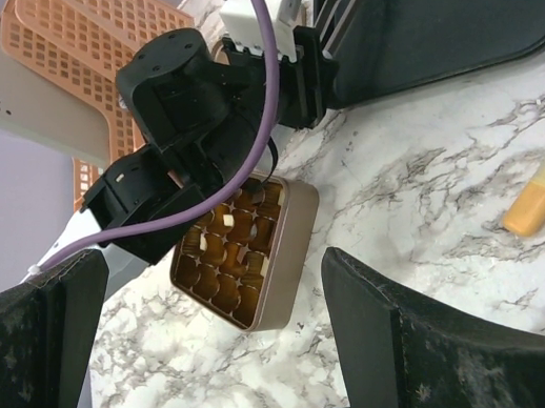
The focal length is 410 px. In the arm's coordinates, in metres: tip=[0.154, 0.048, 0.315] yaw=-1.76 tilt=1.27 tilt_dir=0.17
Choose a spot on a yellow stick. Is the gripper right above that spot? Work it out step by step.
Yellow stick: at (532, 203)
Where the gripper would land: (496, 281)
Error right in the image ≈ 0.039 m
Error up in the image ≈ 0.057 m
Image right, in the arm's axes = (cos(yaw), sin(yaw)) = (cos(-1.76), sin(-1.76)) = (-0.188, -0.982)
Image up, in the arm's axes = (-sin(yaw), cos(yaw)) = (0.982, -0.188)
Move = error right × image right + error up × image up = 0.039 × (-0.188, -0.982) + 0.057 × (0.982, -0.188) = (0.049, -0.049) m
New position = tip + move = (0.154, 0.048) + (0.049, -0.049) = (0.203, -0.001) m
Length of the move = √(0.049² + (-0.049)²) = 0.069 m
Lined up (within 0.02 m)? 0.069 ≥ 0.02, so no
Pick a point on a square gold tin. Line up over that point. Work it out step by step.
Square gold tin: at (251, 256)
Where the gripper would land: (496, 281)
Error right in the image ≈ -0.249 m
Error up in the image ≈ 0.044 m
Image right, in the arm's axes = (cos(yaw), sin(yaw)) = (cos(-1.76), sin(-1.76)) = (-0.188, -0.982)
Image up, in the arm's axes = (-sin(yaw), cos(yaw)) = (0.982, -0.188)
Move = error right × image right + error up × image up = -0.249 × (-0.188, -0.982) + 0.044 × (0.982, -0.188) = (0.090, 0.236) m
New position = tip + move = (0.154, 0.048) + (0.090, 0.236) = (0.244, 0.284) m
Length of the move = √(0.090² + 0.236²) = 0.253 m
Lined up already (within 0.02 m)? 0.253 ≥ 0.02, so no
